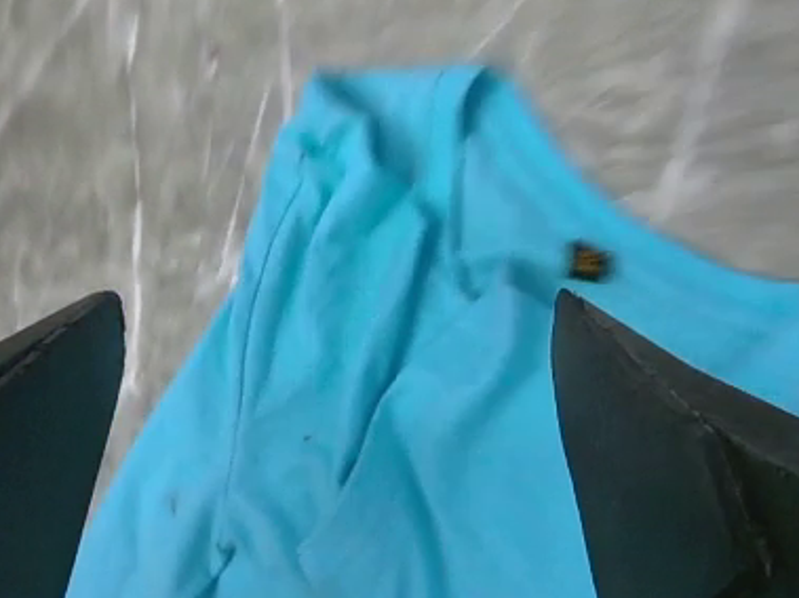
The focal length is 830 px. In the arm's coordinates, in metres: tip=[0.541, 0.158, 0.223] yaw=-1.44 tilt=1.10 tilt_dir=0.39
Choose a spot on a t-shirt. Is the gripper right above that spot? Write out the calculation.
T-shirt: at (334, 533)
Where the gripper would land: (587, 332)
Gap right in the image ≈ -0.112 m
Gap up in the image ≈ -0.087 m
Image right, in the arm's axes = (cos(yaw), sin(yaw)) = (cos(-1.44), sin(-1.44)) = (0.130, -0.991)
Image up, in the arm's axes = (-sin(yaw), cos(yaw)) = (0.991, 0.130)
Move = gap right · image right + gap up · image up = -0.112 · (0.130, -0.991) + (-0.087) · (0.991, 0.130) = (-0.101, 0.100) m
New position = tip + move = (0.541, 0.158) + (-0.101, 0.100) = (0.440, 0.258) m
Length of the move = √((-0.101)² + 0.100²) = 0.142 m
Lined up (within 0.02 m)? 0.142 ≥ 0.02, so no
